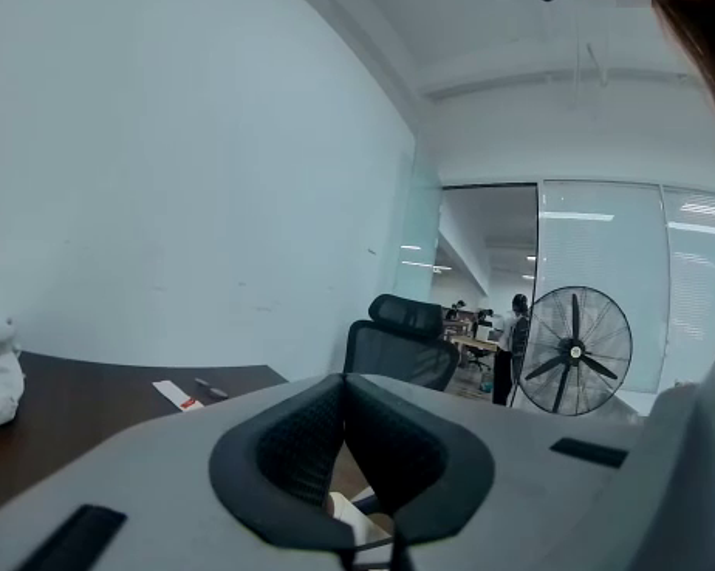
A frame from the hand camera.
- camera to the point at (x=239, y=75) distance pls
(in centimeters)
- 63.9 cm
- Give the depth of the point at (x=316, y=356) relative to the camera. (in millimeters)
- 1250 mm
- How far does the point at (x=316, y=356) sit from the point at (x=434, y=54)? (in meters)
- 3.233 m
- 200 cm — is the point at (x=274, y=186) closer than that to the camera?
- Yes
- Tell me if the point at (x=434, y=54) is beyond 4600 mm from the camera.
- No
